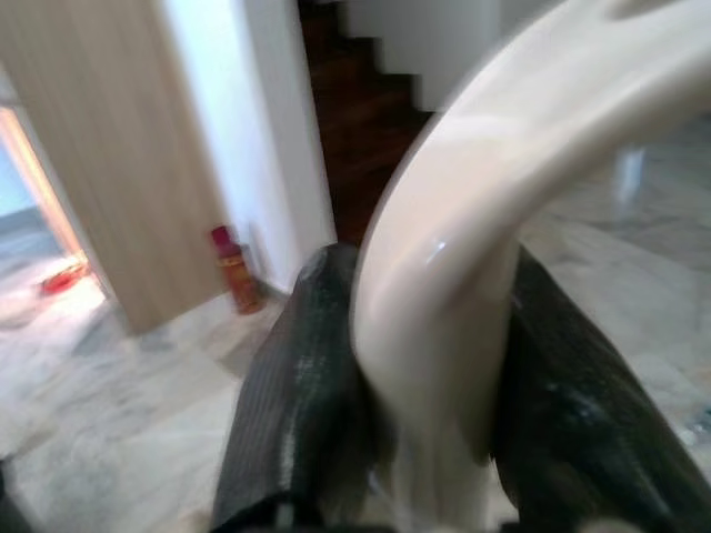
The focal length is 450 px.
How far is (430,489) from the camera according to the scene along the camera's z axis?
7.4 centimetres

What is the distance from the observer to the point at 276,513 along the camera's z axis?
87 millimetres

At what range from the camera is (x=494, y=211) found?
0.257 feet

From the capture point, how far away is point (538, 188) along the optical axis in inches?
2.96

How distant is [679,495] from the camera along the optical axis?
0.08 metres

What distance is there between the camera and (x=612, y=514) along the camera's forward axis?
82mm

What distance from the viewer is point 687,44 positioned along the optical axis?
2.48 inches

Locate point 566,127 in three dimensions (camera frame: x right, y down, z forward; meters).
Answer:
(0.032, -0.021, 0.070)

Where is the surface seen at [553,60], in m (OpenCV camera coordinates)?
(0.033, -0.033, 0.075)

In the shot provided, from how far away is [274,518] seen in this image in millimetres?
87

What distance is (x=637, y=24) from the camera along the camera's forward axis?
6.7cm

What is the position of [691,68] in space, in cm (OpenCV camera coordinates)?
(4.7, -2.7, 6.3)
